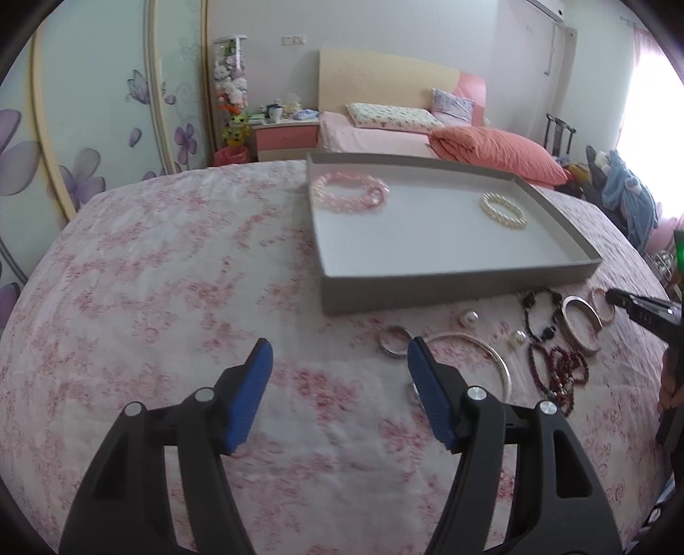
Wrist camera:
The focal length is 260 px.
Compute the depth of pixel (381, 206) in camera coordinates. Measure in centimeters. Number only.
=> 27
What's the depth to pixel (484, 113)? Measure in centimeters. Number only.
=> 181
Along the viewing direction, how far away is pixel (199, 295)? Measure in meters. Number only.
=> 0.17
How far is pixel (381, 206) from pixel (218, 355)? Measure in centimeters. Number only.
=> 21
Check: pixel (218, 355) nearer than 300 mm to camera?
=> Yep
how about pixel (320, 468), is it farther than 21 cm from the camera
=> Nope
